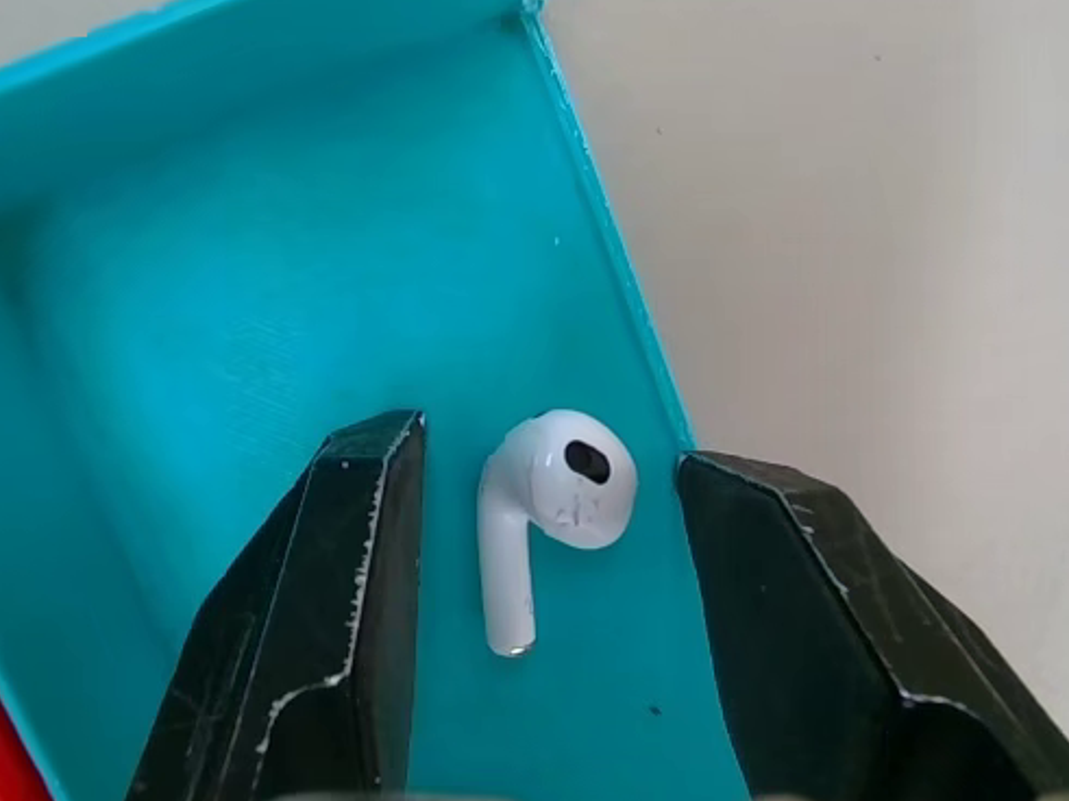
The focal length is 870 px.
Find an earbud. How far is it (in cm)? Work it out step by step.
Pixel: (560, 473)
Endpoints: (481, 587), (608, 430)
Apparent size = sqrt((608 - 481)^2 + (587 - 430)^2) = 202 px
Physical size: about 2.6 cm
Distance = focal length * physical size / apparent size = 870 * 2.6 / 202 = 11.2 cm
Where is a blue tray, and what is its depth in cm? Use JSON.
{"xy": [295, 203], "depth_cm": 11.0}
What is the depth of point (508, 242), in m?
0.11
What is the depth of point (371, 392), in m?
0.11
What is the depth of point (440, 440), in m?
0.12
